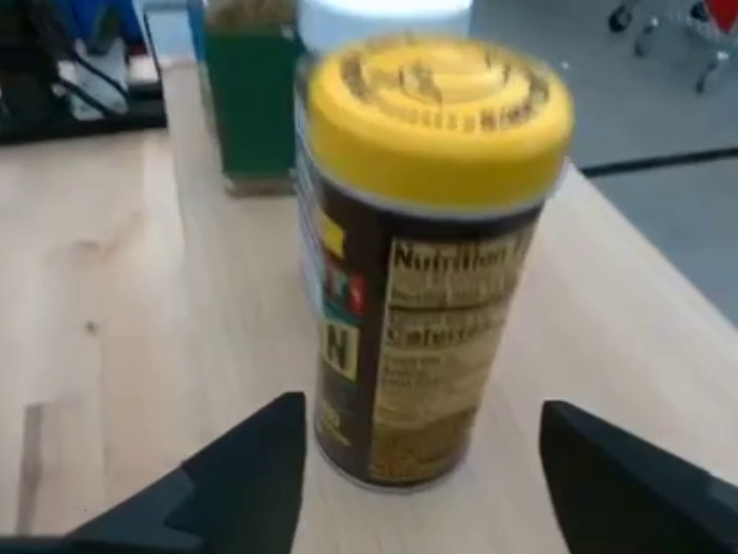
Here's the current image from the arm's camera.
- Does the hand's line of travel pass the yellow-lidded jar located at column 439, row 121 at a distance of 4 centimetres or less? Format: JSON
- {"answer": false}
